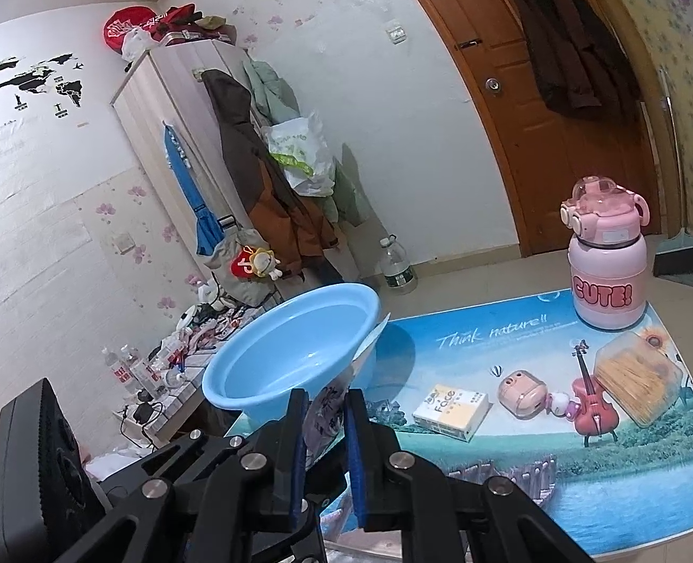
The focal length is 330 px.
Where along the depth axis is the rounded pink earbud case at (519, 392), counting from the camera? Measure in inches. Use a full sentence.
The z-distance from the camera to the rounded pink earbud case at (519, 392) is 10.1 in.
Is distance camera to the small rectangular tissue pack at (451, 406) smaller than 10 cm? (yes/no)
No
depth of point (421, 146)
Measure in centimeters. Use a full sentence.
The camera is separated from point (421, 146) by 155.0 cm.
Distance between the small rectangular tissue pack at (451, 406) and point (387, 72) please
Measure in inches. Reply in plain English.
Straight-line distance, the small rectangular tissue pack at (451, 406) to point (387, 72): 64.1 in.
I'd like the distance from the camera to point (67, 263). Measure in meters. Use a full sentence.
The estimated depth of point (67, 263) from the camera is 0.977 m.
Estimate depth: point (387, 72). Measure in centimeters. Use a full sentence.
Along the camera's viewing axis, point (387, 72) is 139.9 cm out.
